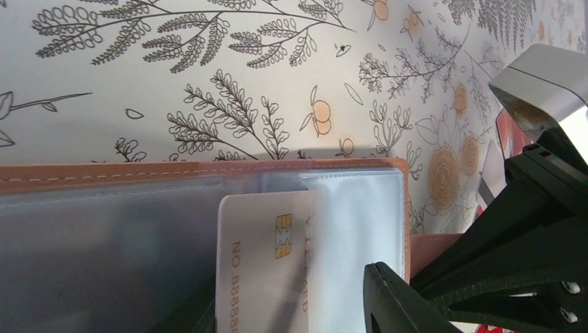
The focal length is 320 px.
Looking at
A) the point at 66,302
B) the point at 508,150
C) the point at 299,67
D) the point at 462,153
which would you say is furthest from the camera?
the point at 508,150

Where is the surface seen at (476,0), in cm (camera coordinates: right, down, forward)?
(13.0, -11.8, 22.3)

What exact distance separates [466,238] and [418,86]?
8.2cm

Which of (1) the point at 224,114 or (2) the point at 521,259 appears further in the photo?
(2) the point at 521,259

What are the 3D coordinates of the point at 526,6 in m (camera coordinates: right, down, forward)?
(0.222, -0.153, 0.297)

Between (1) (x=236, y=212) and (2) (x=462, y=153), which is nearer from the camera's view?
(1) (x=236, y=212)

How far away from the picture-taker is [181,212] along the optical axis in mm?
83

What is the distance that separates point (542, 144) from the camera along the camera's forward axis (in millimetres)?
142

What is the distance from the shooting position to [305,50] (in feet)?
0.397

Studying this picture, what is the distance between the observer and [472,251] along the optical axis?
148mm

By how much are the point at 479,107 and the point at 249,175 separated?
199mm

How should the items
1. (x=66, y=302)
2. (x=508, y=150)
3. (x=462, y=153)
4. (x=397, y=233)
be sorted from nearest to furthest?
(x=66, y=302), (x=397, y=233), (x=462, y=153), (x=508, y=150)

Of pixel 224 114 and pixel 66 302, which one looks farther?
pixel 224 114

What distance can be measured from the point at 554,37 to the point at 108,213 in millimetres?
479

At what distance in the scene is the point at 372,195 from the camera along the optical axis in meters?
0.137

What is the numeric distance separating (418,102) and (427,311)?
0.439 feet

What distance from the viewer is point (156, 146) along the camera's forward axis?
8.8cm

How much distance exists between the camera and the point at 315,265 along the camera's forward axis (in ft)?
0.365

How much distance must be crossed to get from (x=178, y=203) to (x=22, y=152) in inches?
1.34

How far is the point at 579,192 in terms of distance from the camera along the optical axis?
0.136 meters

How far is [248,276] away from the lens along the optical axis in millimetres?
87

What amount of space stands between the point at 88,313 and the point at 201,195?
0.035 m

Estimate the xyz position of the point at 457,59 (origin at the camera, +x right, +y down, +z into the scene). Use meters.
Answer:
(0.106, -0.069, 0.204)
